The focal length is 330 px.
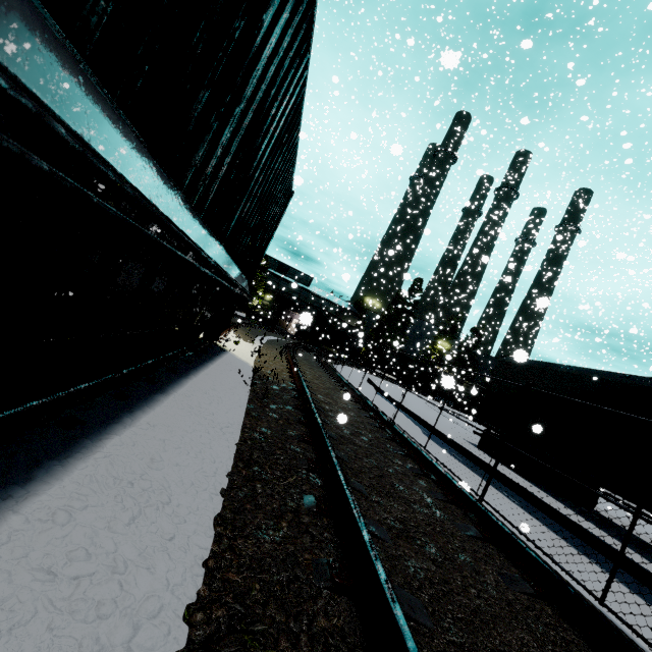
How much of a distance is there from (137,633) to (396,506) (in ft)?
8.88

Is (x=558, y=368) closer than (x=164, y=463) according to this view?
No

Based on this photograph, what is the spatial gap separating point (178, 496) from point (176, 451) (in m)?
0.48

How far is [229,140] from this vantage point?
260 cm

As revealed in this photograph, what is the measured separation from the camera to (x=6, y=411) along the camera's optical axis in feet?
5.49

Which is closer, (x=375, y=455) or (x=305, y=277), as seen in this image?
(x=375, y=455)

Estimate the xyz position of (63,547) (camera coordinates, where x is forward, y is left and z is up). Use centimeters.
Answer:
(135, 109, -92)

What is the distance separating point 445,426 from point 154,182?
1577 centimetres

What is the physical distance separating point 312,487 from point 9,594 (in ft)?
6.91

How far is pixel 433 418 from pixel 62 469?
1646cm

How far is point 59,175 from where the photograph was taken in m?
0.88

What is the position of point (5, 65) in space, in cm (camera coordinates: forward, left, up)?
(66, 65, 53)

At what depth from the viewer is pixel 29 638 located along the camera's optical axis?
40.5 inches

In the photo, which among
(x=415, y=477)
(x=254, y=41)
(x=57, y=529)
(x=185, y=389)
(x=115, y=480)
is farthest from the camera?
(x=415, y=477)

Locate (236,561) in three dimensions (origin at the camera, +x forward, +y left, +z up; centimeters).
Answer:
(178, 49, -129)

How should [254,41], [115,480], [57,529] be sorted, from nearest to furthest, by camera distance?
[57,529]
[115,480]
[254,41]

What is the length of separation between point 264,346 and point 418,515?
11.2 meters

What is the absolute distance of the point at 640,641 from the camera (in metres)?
3.22

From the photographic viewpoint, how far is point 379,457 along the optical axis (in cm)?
488

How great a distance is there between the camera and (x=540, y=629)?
7.82 ft

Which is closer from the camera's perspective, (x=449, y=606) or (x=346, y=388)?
(x=449, y=606)

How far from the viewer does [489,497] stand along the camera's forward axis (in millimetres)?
6168

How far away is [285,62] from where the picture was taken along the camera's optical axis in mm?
2984
